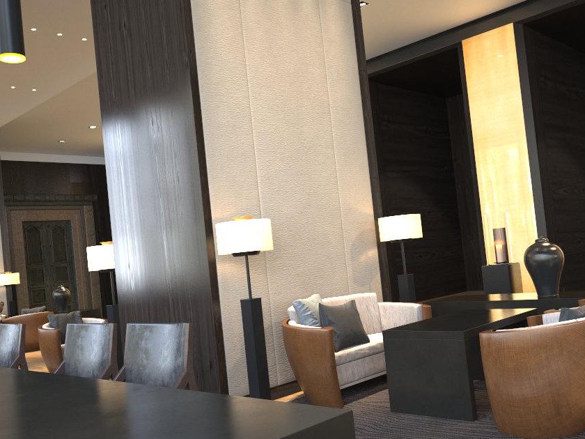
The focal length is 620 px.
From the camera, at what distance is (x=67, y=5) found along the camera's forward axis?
715cm

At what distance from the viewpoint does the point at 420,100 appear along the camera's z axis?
1250 centimetres

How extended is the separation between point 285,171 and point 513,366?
252cm

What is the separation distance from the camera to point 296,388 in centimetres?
476

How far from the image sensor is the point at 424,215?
477 inches

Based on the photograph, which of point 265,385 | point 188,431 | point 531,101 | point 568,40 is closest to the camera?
point 188,431

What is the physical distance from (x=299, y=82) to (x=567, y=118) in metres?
6.53

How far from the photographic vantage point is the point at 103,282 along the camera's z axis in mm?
16648

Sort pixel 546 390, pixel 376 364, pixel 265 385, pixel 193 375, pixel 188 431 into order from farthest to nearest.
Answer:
pixel 376 364 → pixel 265 385 → pixel 546 390 → pixel 193 375 → pixel 188 431

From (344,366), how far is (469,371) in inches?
40.1

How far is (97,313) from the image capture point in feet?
35.4

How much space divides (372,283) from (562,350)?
274cm

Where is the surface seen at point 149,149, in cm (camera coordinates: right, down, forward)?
(-110, -54, 475)

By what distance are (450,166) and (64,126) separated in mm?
8300

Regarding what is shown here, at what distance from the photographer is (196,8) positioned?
14.8 feet

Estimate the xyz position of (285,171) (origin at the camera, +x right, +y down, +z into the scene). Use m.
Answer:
(-0.06, -0.38, 4.98)

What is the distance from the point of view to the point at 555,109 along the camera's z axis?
9.71 metres

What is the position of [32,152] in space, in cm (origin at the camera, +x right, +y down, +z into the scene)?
(-654, -169, 1558)

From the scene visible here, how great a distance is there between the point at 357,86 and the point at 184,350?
4.00 meters

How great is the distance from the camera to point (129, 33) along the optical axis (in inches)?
193

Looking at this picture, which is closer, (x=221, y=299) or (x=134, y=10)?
(x=221, y=299)

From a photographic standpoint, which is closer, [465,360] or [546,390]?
[546,390]

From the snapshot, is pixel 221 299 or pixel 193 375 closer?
pixel 193 375
